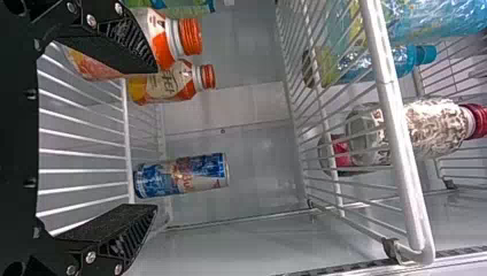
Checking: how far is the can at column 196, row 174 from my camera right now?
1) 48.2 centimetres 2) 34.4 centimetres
2)
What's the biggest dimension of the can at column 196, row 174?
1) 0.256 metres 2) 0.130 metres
2)
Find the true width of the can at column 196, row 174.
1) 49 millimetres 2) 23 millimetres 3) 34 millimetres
1)
